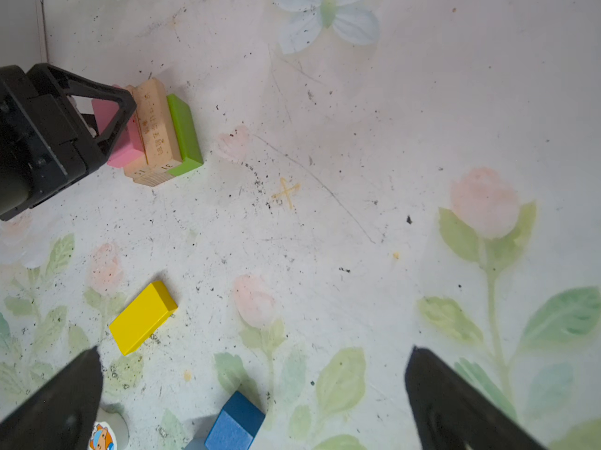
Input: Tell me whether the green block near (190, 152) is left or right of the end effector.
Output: left
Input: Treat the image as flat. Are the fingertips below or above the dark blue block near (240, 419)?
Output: above
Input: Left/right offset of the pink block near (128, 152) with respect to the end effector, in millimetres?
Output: 100 mm left
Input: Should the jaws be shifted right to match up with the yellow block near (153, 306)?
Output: no
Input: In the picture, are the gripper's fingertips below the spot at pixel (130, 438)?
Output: no
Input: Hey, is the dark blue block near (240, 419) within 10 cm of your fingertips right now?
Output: no
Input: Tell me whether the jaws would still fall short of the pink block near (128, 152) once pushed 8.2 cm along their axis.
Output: yes
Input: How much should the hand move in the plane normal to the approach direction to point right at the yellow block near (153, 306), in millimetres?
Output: 87 mm left; 123 mm down
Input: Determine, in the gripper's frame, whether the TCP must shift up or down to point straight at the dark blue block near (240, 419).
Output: down
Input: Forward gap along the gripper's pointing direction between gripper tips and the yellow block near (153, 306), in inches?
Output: 5.6 in
